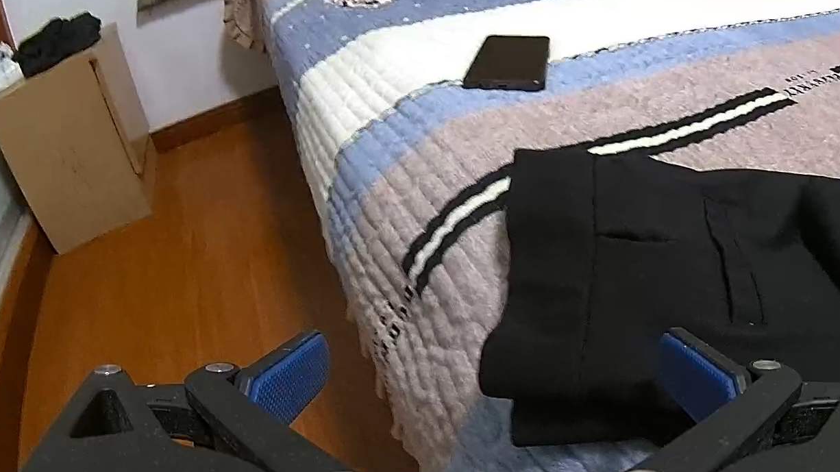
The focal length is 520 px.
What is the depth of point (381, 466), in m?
0.69
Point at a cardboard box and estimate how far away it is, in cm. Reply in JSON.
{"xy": [71, 131], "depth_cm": 97.0}
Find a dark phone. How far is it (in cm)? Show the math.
Location: (508, 63)
Endpoints: (474, 60), (547, 64)
Span in pixels = sqrt((547 - 474)^2 + (64 - 60)^2) = 73 px
True span: about 7.5 cm
Distance = focal length * true span / span in pixels = 520 * 7.5 / 73 = 53.4 cm
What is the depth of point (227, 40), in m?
1.44
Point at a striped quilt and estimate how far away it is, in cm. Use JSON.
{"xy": [699, 47], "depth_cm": 54.6}
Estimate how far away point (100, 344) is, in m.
0.86
